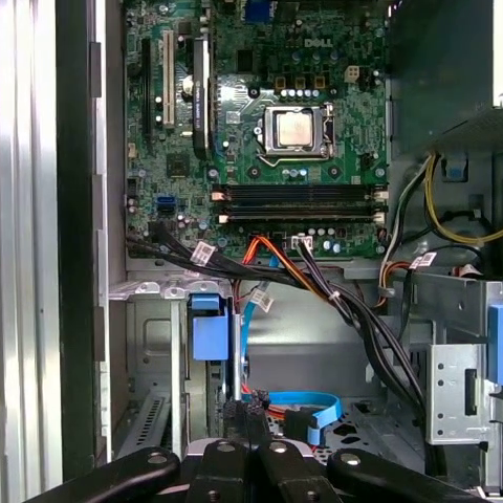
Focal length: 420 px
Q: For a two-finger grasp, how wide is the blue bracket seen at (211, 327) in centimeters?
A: about 2.2 cm
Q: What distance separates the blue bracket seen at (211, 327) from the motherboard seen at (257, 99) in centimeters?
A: about 23.6 cm
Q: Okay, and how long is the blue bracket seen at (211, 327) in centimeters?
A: about 4.0 cm
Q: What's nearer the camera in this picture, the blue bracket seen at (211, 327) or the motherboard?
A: the blue bracket
